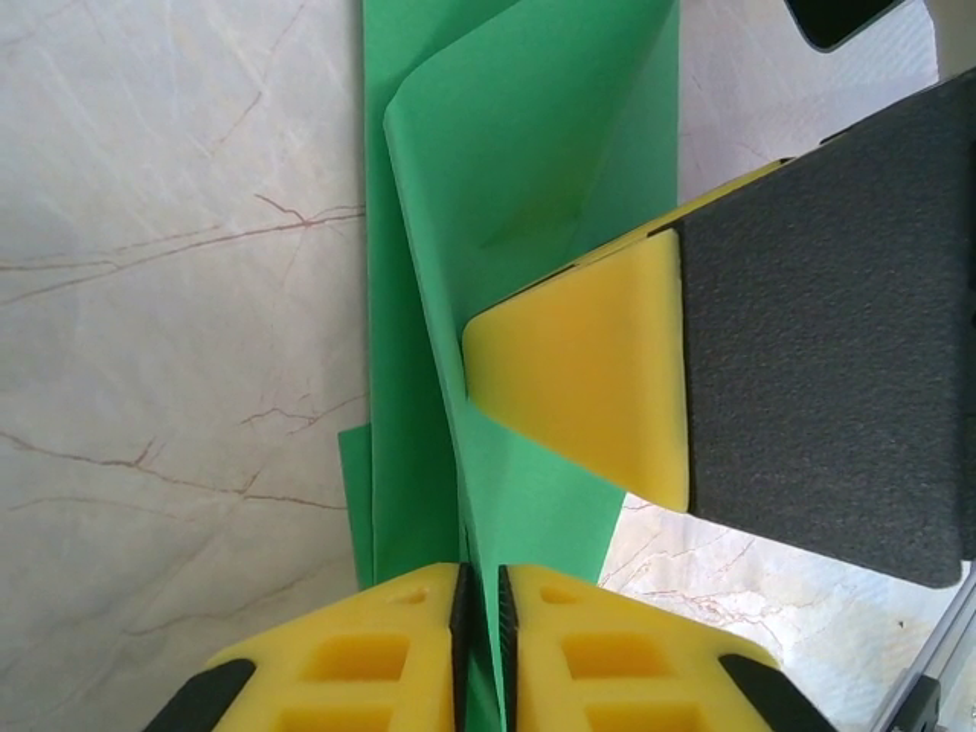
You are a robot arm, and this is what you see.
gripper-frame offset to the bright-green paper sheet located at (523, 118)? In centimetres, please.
right 0.8 cm, up 6.5 cm and forward 5.7 cm
